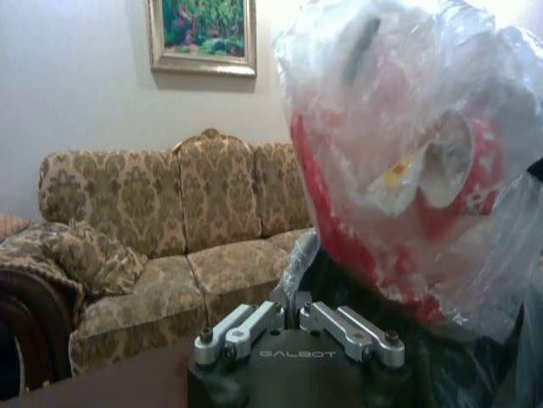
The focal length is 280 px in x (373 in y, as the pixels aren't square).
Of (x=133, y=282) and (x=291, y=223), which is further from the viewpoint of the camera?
(x=291, y=223)

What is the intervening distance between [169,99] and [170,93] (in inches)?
1.22

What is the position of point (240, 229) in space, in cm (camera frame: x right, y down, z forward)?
(-24.2, 12.5, 195.4)

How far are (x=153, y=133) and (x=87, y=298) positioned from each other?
3.478 ft

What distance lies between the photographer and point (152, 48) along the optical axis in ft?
6.353

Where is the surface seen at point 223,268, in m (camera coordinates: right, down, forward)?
(-0.277, 0.251, 1.494)

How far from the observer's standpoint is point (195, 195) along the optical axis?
1.857 m

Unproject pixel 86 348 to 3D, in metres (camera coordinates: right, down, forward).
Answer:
(-0.753, 0.425, 1.091)

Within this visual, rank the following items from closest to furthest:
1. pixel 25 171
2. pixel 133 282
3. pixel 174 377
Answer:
pixel 174 377
pixel 133 282
pixel 25 171

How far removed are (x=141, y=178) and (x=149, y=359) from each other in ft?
3.749

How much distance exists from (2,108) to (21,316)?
1.189 metres

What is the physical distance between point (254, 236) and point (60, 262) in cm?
113.1

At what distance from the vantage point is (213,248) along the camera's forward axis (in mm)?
1810

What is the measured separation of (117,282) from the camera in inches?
50.44

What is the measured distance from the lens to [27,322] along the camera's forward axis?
1.027 metres

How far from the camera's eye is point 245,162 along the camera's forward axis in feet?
6.669

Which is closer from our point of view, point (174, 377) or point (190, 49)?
point (174, 377)

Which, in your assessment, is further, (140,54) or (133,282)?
(140,54)

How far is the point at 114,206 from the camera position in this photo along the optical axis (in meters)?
1.634

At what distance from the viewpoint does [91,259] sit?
1.268m

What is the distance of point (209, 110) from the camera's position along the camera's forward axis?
2.180m

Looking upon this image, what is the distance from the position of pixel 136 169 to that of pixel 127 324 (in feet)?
2.696

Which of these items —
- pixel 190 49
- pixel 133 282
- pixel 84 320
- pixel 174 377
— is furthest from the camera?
pixel 190 49
